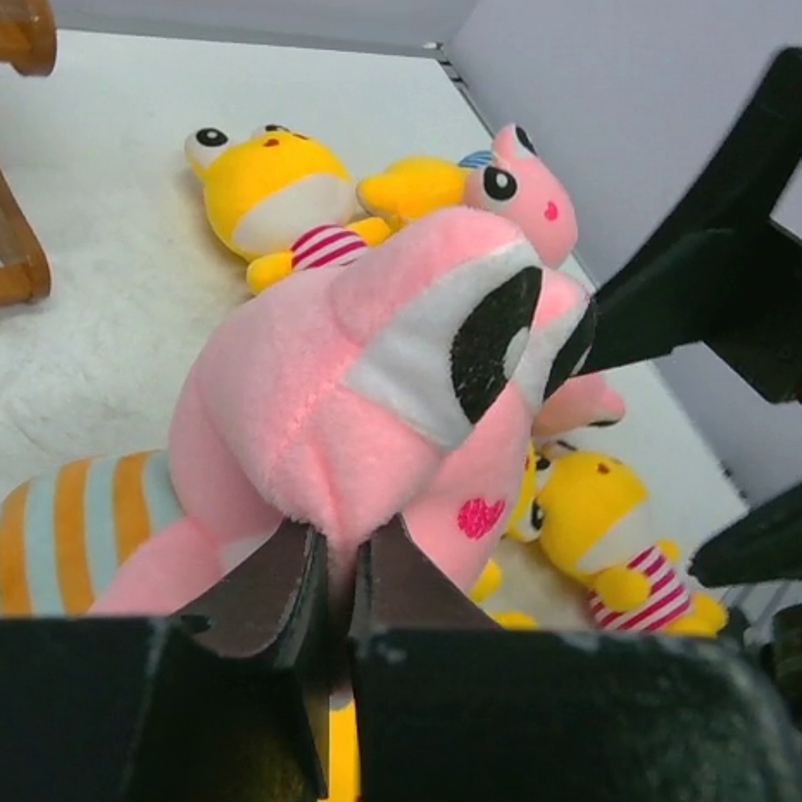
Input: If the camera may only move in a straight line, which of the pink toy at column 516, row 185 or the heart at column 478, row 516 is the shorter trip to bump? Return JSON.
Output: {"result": "the heart"}
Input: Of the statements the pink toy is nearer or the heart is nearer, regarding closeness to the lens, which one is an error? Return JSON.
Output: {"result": "the pink toy is nearer"}
